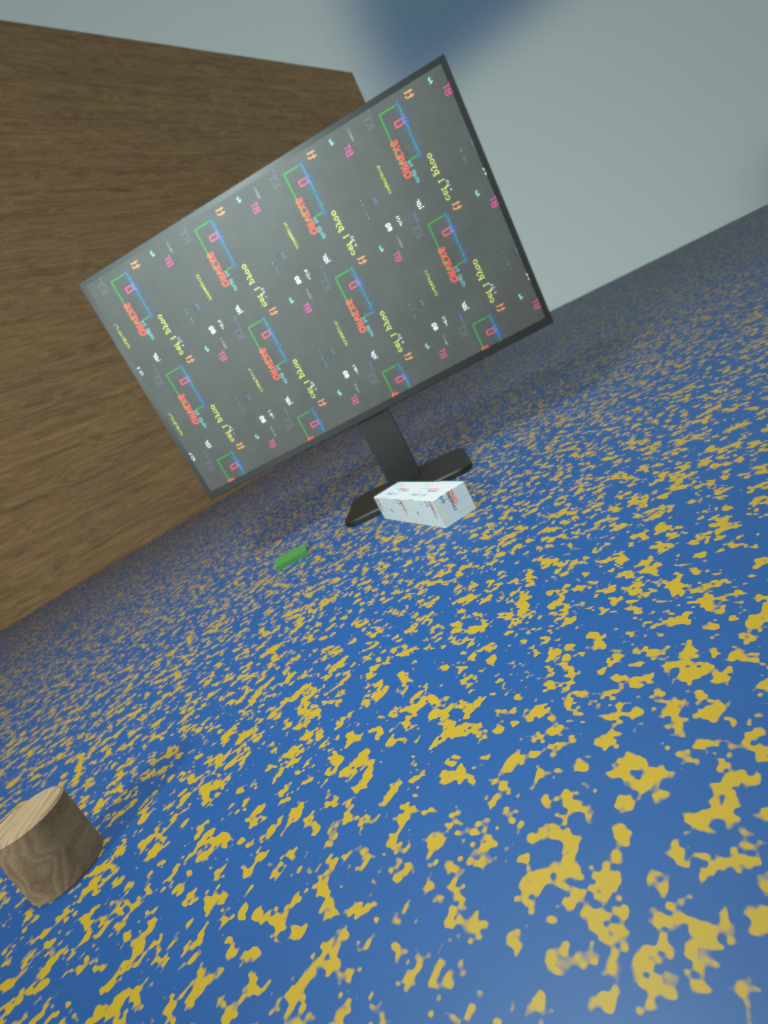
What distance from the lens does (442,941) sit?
187 mm

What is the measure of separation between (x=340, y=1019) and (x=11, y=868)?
0.245 m

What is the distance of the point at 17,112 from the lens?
2.530m

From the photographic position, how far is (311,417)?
85.3cm

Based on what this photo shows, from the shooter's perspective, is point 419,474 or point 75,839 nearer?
point 75,839

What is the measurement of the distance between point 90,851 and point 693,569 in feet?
1.340

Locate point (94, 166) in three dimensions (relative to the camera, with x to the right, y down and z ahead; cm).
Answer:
(-150.1, -179.1, 274.6)

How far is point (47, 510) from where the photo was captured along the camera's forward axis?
230.8cm

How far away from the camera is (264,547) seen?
1020mm

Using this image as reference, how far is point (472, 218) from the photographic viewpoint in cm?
76.4

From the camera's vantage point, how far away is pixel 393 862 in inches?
8.92

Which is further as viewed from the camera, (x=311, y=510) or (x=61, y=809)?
(x=311, y=510)

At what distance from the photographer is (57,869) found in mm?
317

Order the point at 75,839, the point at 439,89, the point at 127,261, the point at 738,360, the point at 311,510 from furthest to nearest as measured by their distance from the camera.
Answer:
the point at 311,510 > the point at 127,261 > the point at 439,89 > the point at 738,360 > the point at 75,839

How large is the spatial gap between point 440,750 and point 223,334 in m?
0.734

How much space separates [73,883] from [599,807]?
316mm

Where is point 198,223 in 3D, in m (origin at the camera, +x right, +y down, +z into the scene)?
(-0.274, -0.426, 0.783)
